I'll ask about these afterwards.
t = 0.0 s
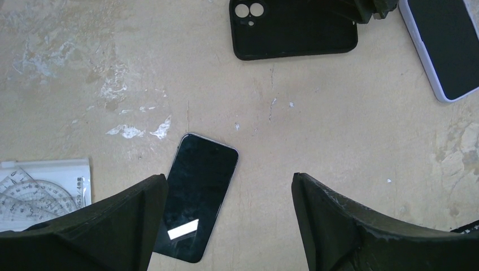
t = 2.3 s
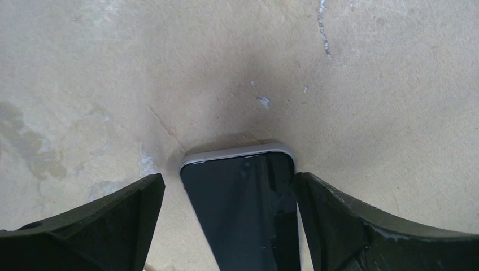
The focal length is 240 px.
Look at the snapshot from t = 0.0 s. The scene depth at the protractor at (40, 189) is 264 millimetres.
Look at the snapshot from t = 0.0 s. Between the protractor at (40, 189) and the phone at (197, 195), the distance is 172 millimetres.
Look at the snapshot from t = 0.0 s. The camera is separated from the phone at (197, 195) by 279 millimetres.
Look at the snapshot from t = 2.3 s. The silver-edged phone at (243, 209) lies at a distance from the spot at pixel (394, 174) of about 103 millimetres.
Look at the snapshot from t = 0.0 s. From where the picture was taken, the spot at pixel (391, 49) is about 305 millimetres away.
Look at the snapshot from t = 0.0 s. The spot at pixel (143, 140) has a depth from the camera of 277 millimetres.
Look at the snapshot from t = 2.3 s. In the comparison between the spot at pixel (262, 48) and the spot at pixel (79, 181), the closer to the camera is the spot at pixel (262, 48).
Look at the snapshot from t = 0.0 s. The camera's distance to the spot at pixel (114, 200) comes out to 98 millimetres.
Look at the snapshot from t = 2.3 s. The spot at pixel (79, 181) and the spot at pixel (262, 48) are 148 millimetres apart.
